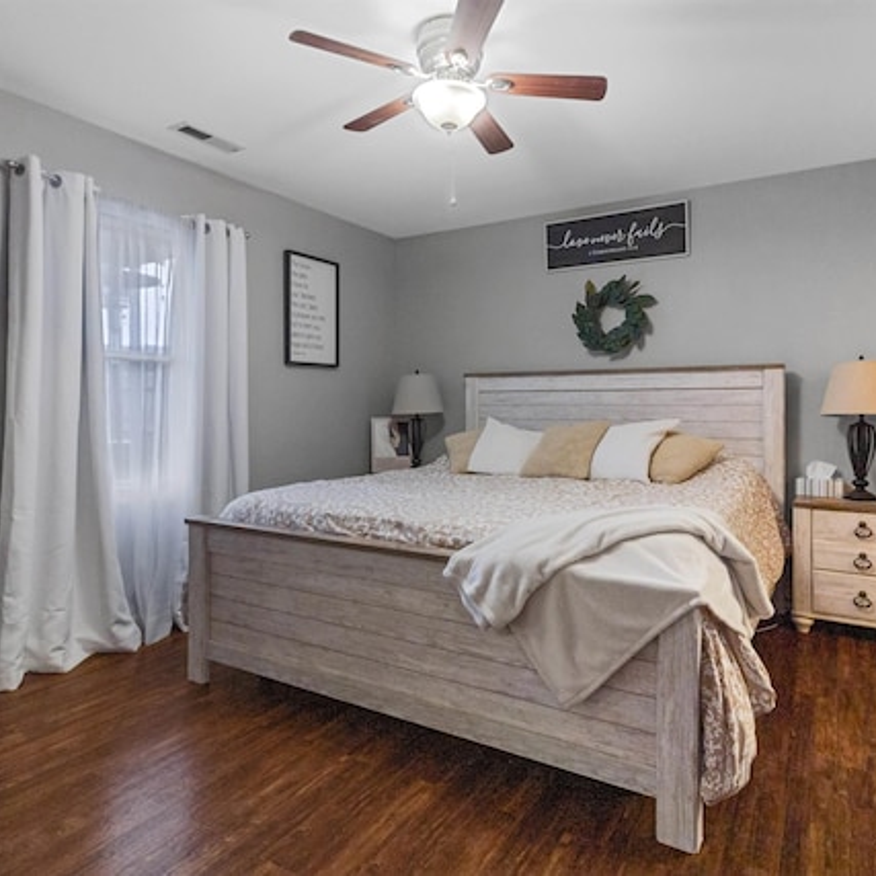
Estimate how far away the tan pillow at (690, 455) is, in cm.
322.7
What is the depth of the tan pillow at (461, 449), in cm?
381.6
